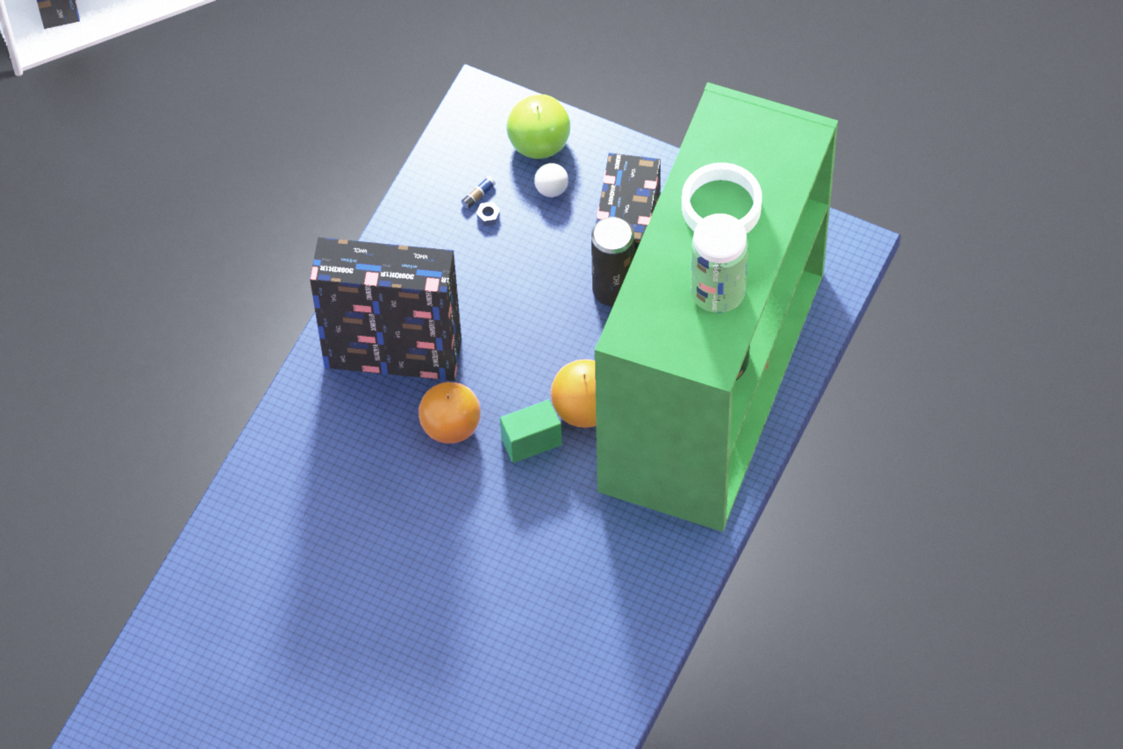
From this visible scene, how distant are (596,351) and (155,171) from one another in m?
1.61

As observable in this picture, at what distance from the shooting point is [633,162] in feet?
13.95

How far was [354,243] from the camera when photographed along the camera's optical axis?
4038mm

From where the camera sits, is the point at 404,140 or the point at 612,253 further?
the point at 404,140

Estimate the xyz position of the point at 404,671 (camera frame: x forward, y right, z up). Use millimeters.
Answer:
(3990, -185, -351)

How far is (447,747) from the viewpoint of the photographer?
3940mm

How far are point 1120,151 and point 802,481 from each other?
2.522ft

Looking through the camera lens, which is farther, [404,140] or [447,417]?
[404,140]

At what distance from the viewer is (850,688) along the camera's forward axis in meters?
4.79

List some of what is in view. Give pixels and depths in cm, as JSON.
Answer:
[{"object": "block", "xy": [531, 431], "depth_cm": 408.5}]

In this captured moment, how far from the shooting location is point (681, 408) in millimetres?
3848

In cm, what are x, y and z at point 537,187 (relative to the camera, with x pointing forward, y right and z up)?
(429.6, -3.1, 23.8)

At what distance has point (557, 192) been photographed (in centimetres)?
429.2

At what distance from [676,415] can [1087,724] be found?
1.16m

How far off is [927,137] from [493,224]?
1172 mm

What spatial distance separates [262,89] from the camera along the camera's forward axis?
5320 millimetres

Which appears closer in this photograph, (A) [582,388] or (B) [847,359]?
(A) [582,388]

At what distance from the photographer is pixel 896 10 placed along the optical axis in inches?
211.49
